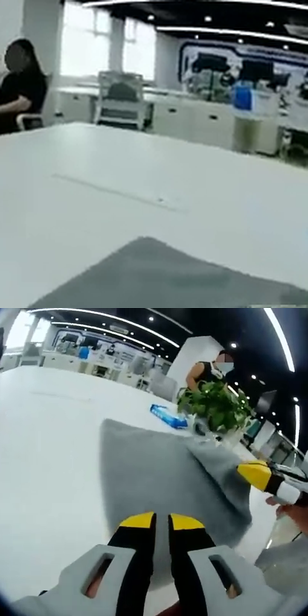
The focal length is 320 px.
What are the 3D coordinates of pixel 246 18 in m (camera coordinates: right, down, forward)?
(1.870, -2.704, 5.848)

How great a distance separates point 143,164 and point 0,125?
163.7 centimetres

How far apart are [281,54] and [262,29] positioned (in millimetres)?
591

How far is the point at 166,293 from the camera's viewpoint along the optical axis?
313mm

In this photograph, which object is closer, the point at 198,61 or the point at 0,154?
the point at 0,154

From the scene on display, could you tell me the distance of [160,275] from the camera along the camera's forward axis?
344 millimetres

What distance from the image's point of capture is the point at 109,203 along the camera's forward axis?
534mm

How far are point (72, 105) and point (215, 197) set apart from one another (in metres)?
2.795

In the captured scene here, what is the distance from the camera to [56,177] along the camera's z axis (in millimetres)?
635

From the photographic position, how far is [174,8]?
575.0cm

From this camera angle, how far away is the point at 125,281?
324 millimetres

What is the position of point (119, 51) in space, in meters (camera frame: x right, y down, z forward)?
(-0.588, -1.903, 5.691)

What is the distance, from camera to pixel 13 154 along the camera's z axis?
2.560ft

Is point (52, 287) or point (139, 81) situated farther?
point (139, 81)

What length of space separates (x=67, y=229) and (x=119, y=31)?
5787 mm

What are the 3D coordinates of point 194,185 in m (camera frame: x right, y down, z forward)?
(0.088, 0.066, 0.688)

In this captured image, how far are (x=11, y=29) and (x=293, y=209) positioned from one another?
3936 mm

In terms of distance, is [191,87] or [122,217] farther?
[191,87]

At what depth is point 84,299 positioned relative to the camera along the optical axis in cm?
28.4

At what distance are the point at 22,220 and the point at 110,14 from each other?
587.6 cm

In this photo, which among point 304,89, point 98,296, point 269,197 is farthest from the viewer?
point 304,89

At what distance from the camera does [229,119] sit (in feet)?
8.710

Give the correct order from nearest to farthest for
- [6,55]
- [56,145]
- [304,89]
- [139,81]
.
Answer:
[56,145] → [6,55] → [139,81] → [304,89]
